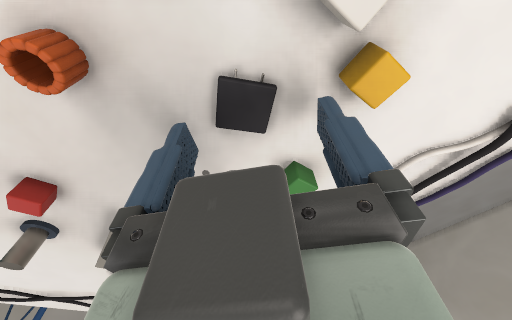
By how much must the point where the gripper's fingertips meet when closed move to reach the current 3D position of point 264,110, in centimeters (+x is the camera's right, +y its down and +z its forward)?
(0.9, -1.4, 1.0)

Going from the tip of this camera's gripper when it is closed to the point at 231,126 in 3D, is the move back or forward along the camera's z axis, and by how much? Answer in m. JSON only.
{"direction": "forward", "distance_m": 0.019}

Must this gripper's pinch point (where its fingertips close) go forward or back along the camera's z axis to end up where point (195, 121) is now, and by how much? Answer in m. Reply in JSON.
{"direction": "forward", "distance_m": 0.022}

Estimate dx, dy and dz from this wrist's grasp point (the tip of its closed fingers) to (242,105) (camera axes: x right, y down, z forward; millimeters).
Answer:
(-8, -17, 6)

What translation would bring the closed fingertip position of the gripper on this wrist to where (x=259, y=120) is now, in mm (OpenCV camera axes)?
(5, -7, 16)

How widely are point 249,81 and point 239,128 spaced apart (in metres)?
0.041

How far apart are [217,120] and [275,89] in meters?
0.053

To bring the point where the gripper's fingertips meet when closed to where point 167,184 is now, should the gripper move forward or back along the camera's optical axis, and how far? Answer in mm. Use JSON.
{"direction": "back", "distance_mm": 47}

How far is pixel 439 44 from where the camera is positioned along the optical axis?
0.143 metres

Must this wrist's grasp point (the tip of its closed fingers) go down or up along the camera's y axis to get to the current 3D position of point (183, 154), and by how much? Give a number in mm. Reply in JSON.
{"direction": "down", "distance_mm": 22}

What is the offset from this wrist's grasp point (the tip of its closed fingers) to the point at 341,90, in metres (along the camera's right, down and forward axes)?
(0.070, -0.029, 0.007)

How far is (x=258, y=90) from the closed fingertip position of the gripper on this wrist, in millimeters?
27

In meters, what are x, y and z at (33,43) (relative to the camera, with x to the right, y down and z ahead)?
(-0.121, -0.063, 0.113)

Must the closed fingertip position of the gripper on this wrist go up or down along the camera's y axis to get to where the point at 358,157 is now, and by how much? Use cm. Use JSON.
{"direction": "down", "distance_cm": 2.4}

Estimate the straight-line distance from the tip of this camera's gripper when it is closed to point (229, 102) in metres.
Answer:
0.027

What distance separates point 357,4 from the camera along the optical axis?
0.346 ft

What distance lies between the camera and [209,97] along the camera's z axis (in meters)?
0.164

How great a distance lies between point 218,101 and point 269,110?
4.0 cm

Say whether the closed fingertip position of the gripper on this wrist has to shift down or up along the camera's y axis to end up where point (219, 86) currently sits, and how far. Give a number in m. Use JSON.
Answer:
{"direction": "up", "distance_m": 0.028}

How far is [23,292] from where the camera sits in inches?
17.84
